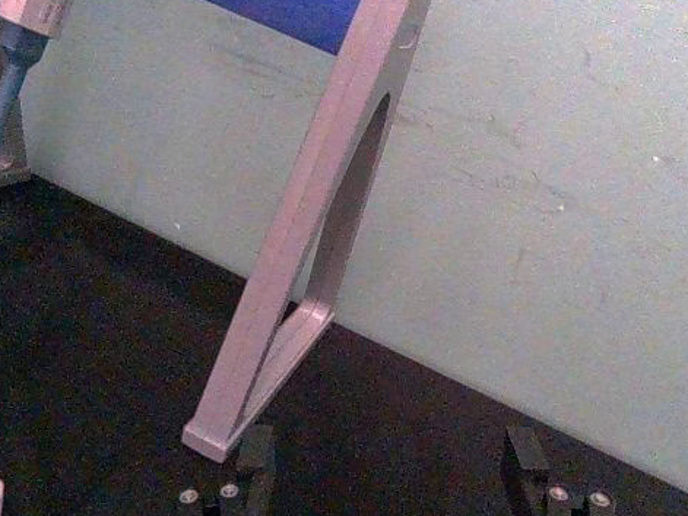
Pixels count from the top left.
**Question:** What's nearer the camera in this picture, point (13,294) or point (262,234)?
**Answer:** point (13,294)

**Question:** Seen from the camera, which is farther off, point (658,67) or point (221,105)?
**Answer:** point (221,105)

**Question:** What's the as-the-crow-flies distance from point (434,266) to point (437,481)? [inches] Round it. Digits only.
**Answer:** 6

